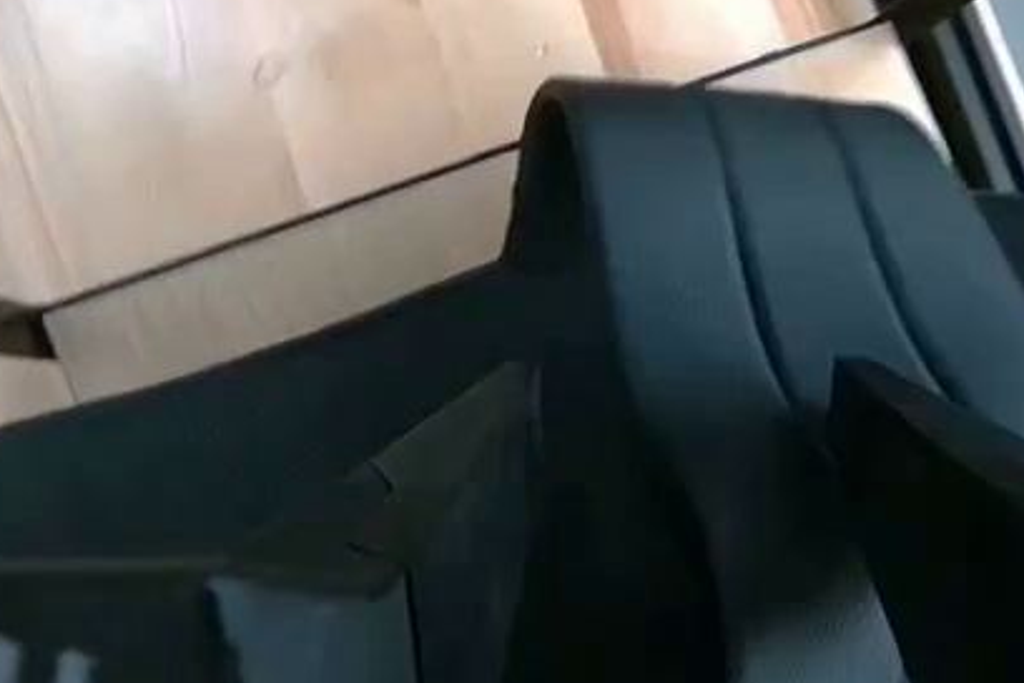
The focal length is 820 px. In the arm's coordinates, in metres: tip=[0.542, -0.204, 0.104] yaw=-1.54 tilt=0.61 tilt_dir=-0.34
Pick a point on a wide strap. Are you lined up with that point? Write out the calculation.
Wide strap: pixel (744, 302)
Where the gripper would land if lowered straight down: (693, 390)
Error right in the picture ~ 0.009 m
Error up in the picture ~ 0.014 m
Picture right, in the arm's axes = (cos(yaw), sin(yaw)) = (cos(-1.54), sin(-1.54)) = (0.031, -1.000)
Picture up, in the arm's axes = (-sin(yaw), cos(yaw)) = (1.000, 0.031)
Move = error right * picture right + error up * picture up = 0.009 * (0.031, -1.000) + 0.014 * (1.000, 0.031) = (0.014, -0.009) m
Target = tip + move = (0.542, -0.204) + (0.014, -0.009) = (0.556, -0.213) m
Length of the move = sqrt(0.014**2 + (-0.009)**2) = 0.017 m
Lined up (within 0.02 m)? 0.017 < 0.02, so yes
